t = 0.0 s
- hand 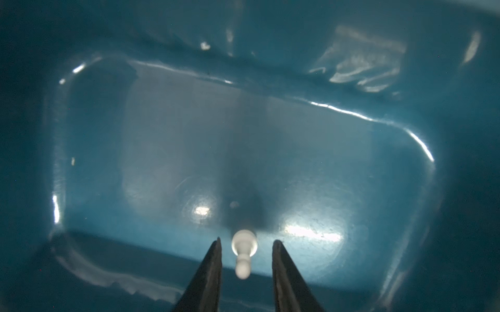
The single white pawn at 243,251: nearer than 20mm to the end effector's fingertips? Yes
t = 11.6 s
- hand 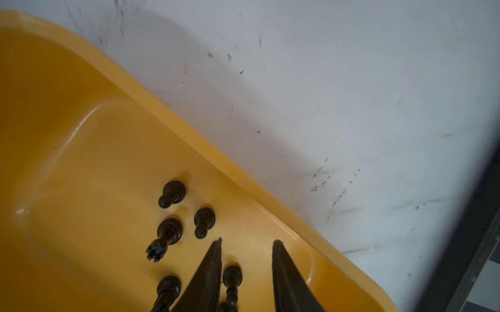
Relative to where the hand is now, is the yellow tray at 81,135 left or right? I'd say left.
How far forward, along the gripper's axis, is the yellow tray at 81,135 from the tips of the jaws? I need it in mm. Roughly 52mm.
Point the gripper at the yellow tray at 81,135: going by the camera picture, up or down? Shift up.
